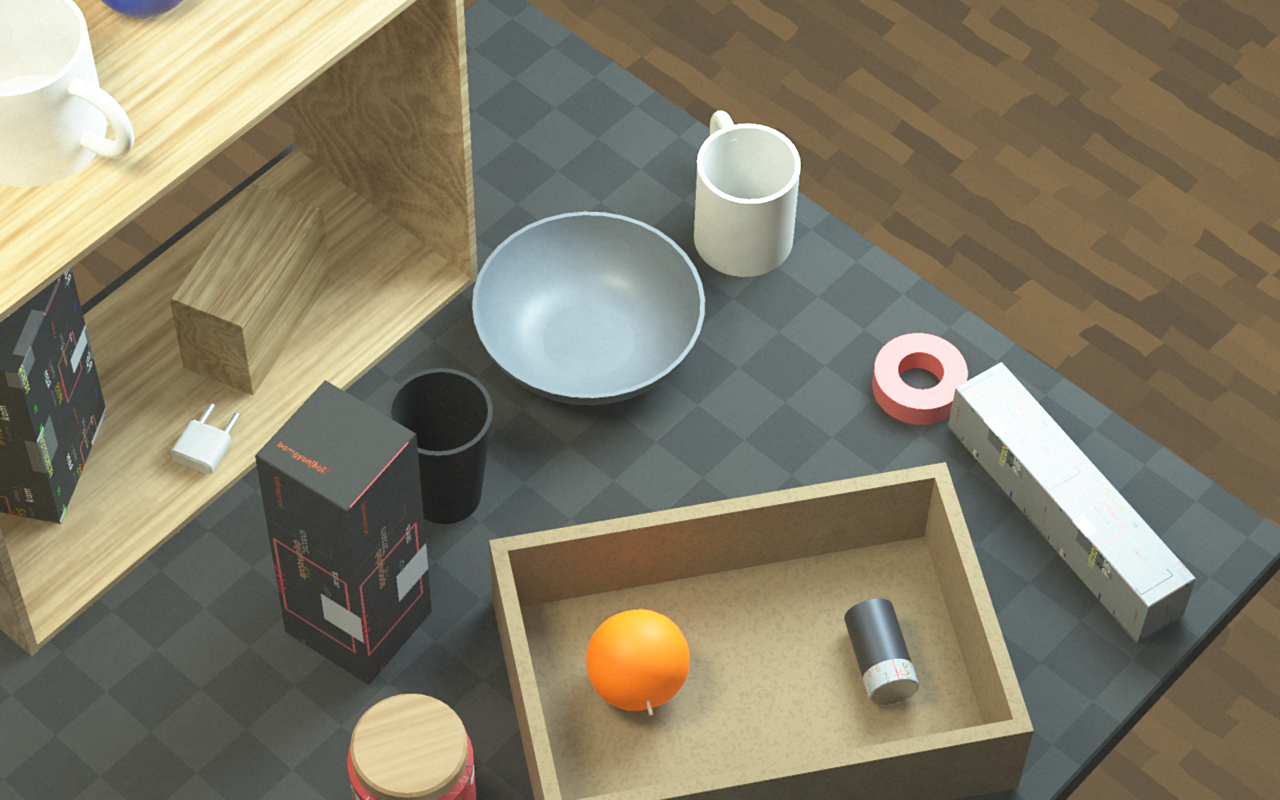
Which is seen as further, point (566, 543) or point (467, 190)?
point (467, 190)

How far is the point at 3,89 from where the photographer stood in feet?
5.51

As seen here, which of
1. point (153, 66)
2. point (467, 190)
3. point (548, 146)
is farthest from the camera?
point (548, 146)

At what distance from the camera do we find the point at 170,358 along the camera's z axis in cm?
196.5

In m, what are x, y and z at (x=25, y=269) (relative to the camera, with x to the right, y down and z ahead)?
(-0.347, -0.074, 1.608)

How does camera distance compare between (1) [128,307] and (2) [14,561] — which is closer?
(2) [14,561]

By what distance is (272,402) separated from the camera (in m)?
1.95

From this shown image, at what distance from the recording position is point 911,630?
1.85 meters

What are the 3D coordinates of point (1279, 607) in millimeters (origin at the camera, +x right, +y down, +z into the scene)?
(601, 195, 2676)

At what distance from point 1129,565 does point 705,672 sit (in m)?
0.28

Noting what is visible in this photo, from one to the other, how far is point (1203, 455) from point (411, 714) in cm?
127.7

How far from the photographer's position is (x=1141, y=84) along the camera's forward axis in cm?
304.7

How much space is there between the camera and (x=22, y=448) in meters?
1.82

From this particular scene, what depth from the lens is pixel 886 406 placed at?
1.95 meters

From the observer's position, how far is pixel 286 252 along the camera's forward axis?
1.92 metres

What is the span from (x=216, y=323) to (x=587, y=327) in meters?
0.26

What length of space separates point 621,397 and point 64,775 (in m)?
0.44

